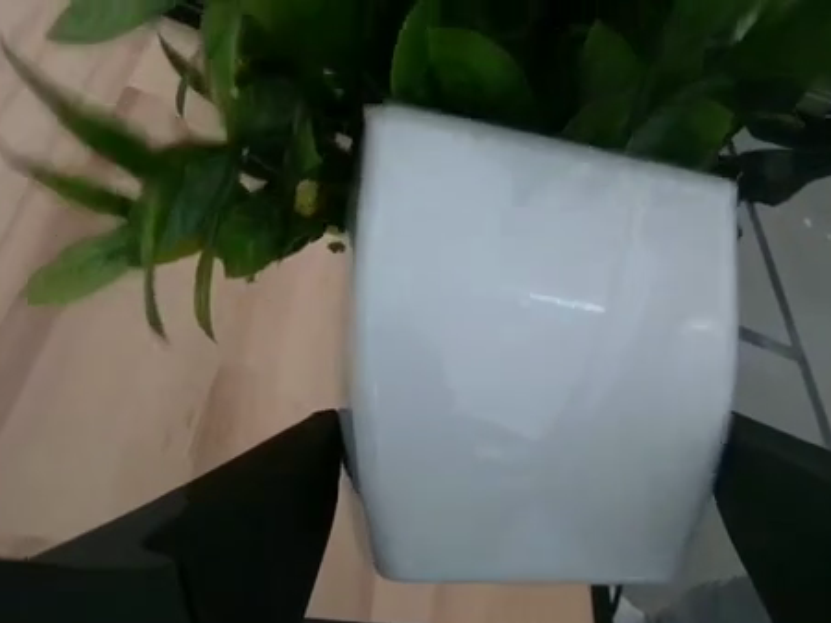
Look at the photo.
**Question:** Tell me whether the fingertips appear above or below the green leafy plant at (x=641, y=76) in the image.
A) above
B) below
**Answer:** B)

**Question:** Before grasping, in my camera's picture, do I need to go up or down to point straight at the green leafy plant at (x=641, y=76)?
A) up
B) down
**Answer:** A)

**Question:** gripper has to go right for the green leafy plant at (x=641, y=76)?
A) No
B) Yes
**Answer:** B)

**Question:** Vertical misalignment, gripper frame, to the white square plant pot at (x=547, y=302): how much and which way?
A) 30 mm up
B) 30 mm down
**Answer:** A)

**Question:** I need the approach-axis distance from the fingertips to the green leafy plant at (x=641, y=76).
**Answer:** 9 mm

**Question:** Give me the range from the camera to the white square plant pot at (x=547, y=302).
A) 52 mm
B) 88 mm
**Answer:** B)

